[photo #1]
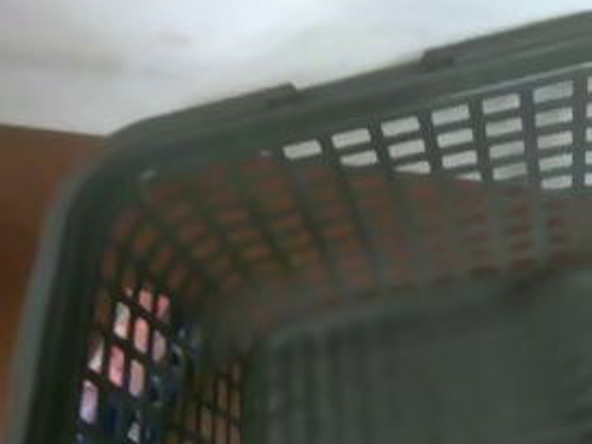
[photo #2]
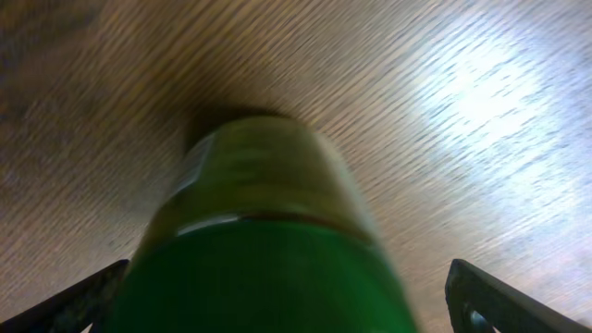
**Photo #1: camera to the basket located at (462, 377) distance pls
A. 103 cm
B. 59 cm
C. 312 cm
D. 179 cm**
B. 59 cm

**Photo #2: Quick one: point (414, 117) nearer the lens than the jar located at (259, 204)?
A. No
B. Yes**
A. No

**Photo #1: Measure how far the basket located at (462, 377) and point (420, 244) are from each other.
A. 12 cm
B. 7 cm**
A. 12 cm

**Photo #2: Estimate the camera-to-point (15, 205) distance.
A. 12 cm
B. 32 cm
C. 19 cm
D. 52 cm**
A. 12 cm

